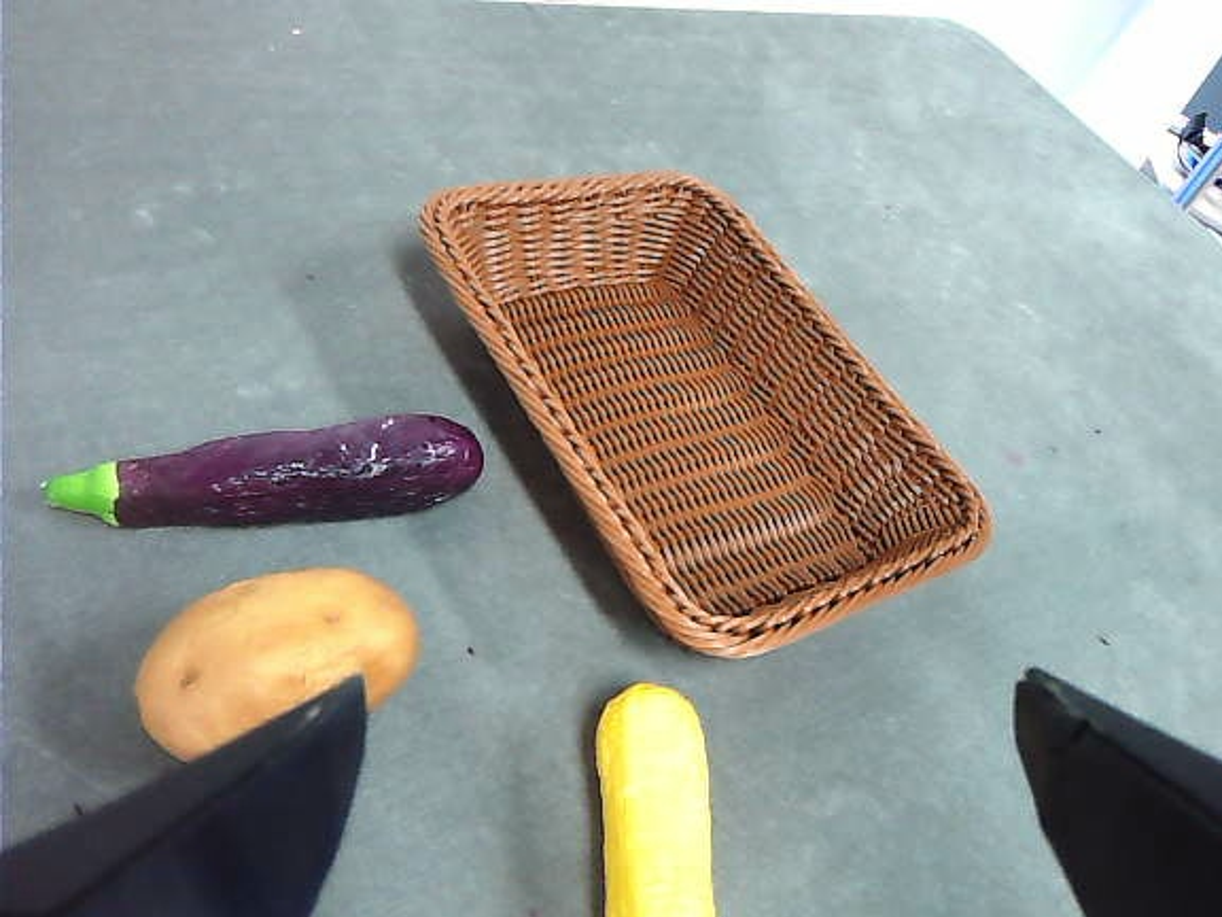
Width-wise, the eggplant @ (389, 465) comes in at 38 millimeters.
